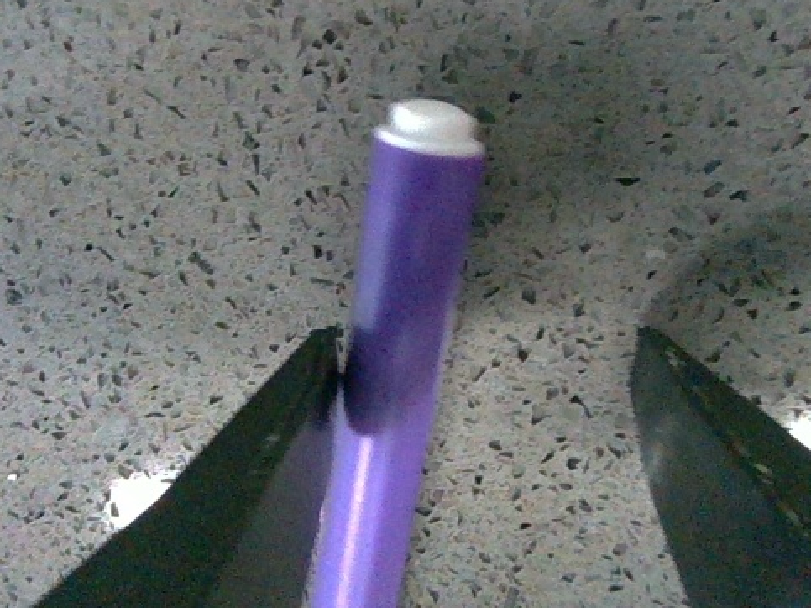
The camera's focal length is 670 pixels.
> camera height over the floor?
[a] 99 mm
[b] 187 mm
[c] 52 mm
a
